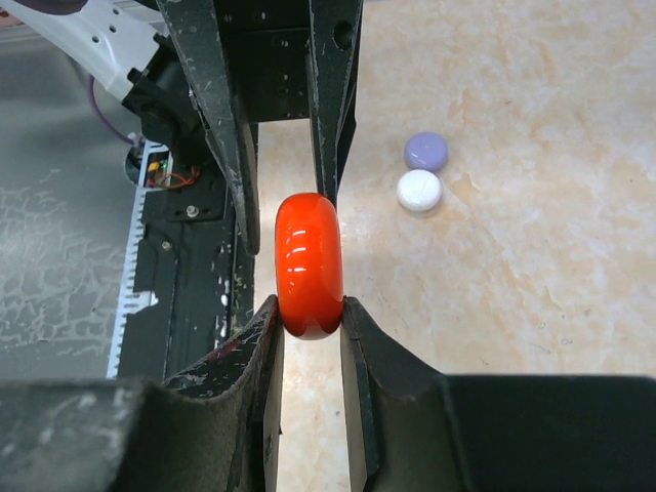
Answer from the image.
width across the white disc near x=420, y=187: 47mm
the white disc near x=420, y=187 depth from viewpoint: 437mm
